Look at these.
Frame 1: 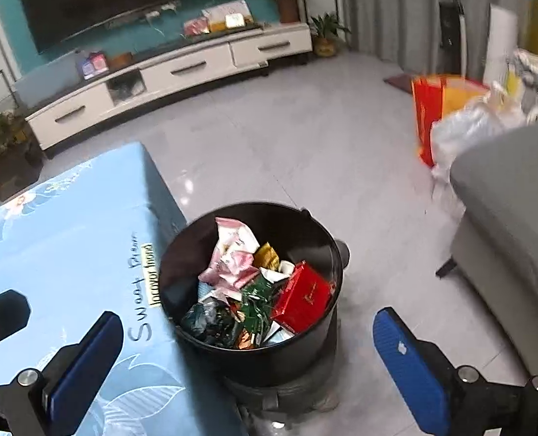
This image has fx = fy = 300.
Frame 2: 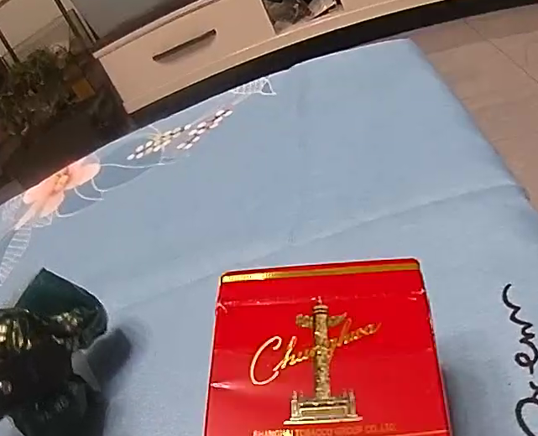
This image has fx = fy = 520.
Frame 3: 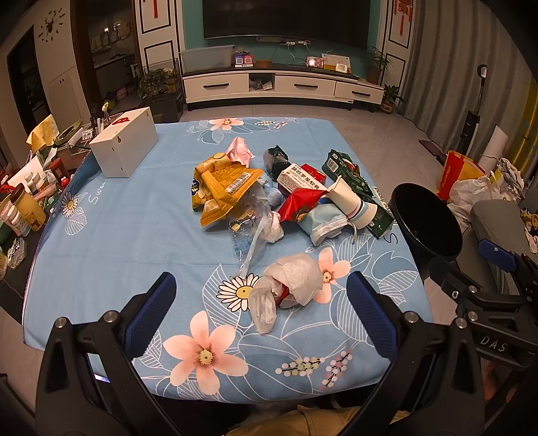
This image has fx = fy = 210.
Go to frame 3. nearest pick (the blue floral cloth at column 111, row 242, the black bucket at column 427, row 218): the blue floral cloth
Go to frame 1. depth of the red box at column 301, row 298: 0.4 m
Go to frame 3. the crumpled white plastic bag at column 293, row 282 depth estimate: 0.2 m
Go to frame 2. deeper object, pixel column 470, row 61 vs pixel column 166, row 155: pixel column 470, row 61
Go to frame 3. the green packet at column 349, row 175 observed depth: 0.4 m
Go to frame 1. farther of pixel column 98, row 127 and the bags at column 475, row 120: pixel column 98, row 127
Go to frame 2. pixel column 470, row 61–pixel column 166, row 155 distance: 1.2 m
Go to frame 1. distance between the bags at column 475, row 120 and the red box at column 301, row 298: 0.7 m
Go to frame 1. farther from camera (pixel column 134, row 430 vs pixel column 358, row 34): pixel column 358, row 34
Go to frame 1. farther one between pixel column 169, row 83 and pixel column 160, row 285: pixel column 169, row 83
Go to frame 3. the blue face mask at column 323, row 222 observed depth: 0.3 m
